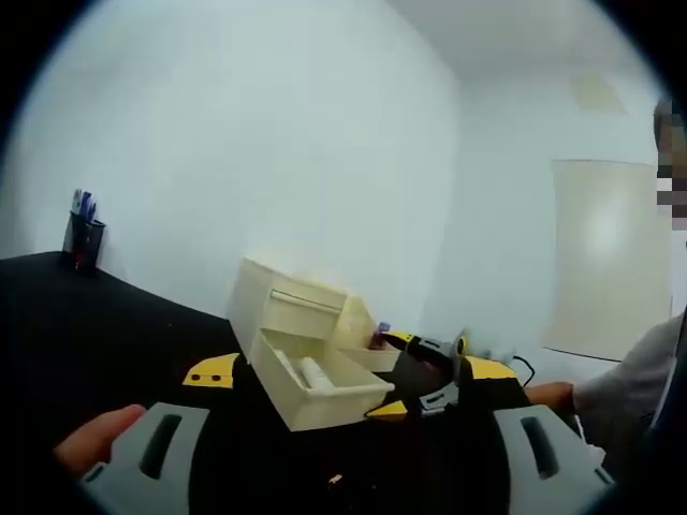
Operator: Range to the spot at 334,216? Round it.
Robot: approximately 0.61 m
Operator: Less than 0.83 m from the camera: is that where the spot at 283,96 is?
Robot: yes
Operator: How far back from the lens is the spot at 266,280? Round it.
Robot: approximately 0.31 m
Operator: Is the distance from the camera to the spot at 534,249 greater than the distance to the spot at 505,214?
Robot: no
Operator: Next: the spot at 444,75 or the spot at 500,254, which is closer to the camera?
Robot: the spot at 500,254
